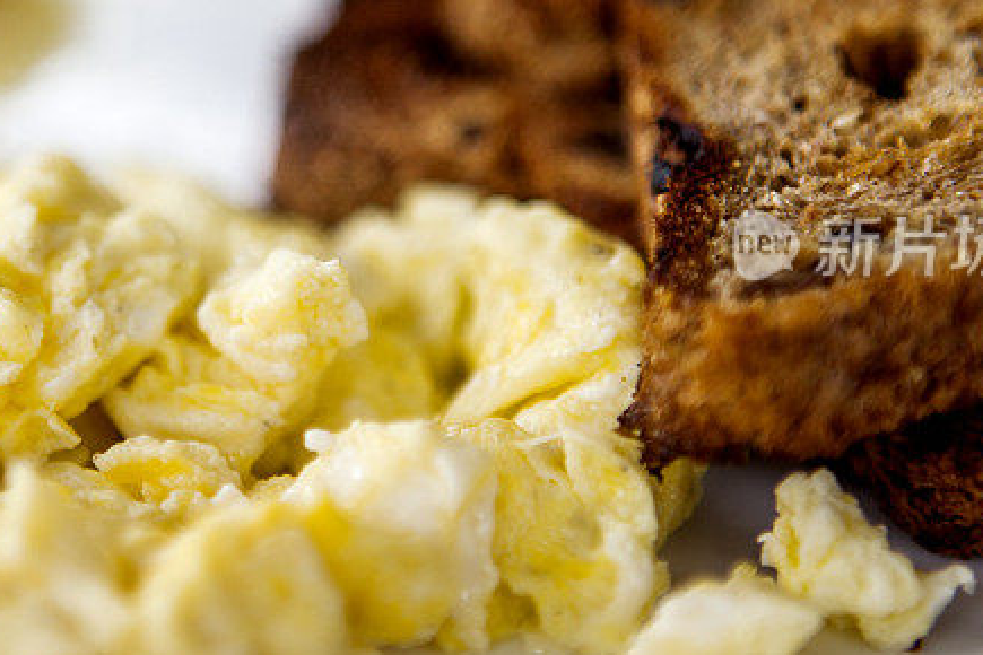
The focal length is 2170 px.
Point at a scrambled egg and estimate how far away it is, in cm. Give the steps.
Location: (853, 565)
Endpoints: (776, 507), (932, 624)
Size in pixels = sqrt((932 - 776)^2 + (624 - 507)^2) = 195 px
True size ≈ 1.8 cm
Distance = focal length * true size / size in pixels = 2170 * 1.8 / 195 = 20.0 cm
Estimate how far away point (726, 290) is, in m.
0.204
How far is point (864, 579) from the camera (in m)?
0.199
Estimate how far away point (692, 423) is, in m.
0.203
